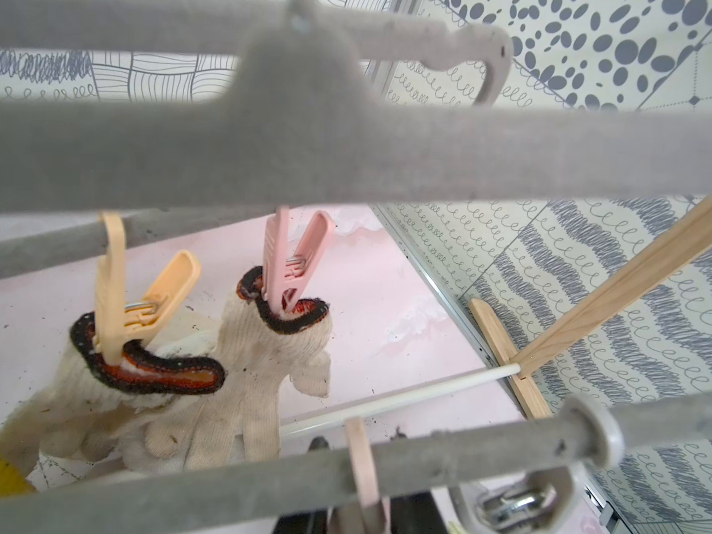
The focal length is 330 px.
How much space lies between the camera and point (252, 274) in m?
0.166

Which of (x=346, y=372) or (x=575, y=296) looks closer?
(x=346, y=372)

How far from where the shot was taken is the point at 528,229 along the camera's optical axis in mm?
442

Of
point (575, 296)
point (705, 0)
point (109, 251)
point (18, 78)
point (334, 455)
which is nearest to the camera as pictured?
point (334, 455)

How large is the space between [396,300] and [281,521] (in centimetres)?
41.1

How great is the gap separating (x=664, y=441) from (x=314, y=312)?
0.140 m

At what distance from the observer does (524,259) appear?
1.502ft

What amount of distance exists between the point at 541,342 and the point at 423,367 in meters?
0.150

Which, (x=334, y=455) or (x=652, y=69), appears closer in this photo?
(x=334, y=455)

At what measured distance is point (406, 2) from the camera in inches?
18.90

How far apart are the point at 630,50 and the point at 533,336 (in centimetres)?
33.0

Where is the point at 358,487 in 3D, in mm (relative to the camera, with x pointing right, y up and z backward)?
(1, -38, -61)

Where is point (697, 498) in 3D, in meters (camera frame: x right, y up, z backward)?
(0.382, -0.242, -0.368)

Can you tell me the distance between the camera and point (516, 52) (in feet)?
1.314

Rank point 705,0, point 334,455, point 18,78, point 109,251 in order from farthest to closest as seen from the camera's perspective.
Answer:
point 18,78 > point 705,0 > point 109,251 > point 334,455

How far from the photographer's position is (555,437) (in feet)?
0.231

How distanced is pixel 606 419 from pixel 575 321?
35.3 centimetres

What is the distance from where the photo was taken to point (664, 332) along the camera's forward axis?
35.3 cm

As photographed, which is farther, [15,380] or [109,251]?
[15,380]

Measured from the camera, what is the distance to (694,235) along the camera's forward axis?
26.0 cm

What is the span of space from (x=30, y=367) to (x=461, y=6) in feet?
1.983

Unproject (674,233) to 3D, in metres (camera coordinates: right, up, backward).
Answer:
(0.262, 0.026, -0.271)

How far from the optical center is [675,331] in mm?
345
